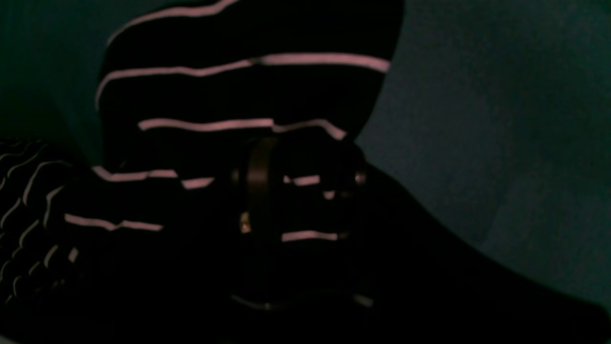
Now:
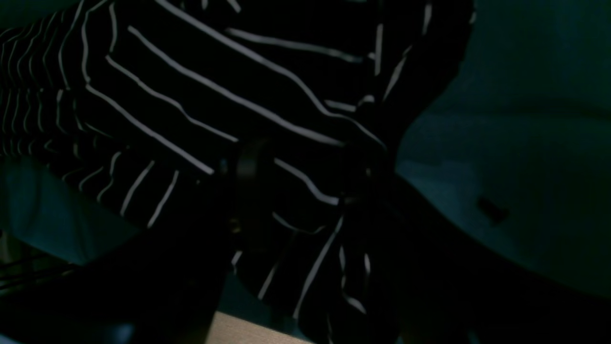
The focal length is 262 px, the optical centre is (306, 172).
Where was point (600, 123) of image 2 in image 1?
out of view
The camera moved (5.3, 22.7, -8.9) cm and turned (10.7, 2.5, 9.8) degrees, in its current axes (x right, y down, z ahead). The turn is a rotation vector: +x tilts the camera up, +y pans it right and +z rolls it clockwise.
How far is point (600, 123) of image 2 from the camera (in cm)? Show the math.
In image 1: out of view, so can't triangulate
Depth ≈ 13.4 cm
